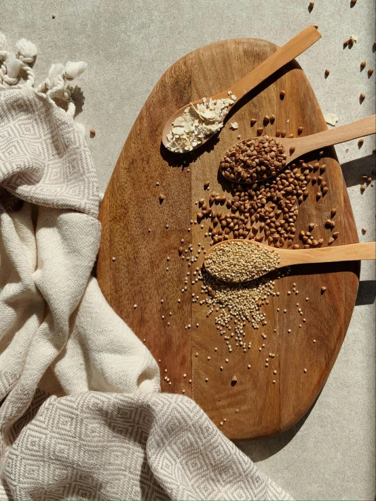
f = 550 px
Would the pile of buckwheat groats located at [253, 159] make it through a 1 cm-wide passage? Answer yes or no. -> no
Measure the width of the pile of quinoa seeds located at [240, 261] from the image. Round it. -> Roughly 3 cm.
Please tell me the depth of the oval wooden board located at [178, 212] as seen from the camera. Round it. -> Close to 40 cm.
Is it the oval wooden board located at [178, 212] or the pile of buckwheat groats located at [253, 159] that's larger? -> The oval wooden board comes out bigger.
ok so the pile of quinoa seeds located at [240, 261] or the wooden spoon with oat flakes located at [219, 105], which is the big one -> It'd be the wooden spoon with oat flakes.
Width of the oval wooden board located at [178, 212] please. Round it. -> Roughly 19 cm.
